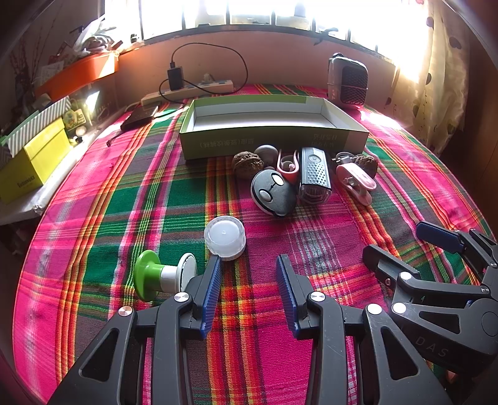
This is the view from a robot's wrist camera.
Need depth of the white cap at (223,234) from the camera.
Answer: About 12.4 cm from the camera.
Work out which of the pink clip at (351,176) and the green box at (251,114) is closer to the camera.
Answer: That's the pink clip.
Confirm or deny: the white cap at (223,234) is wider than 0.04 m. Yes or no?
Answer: No
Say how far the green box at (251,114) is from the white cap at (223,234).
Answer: Approximately 25.7 cm.
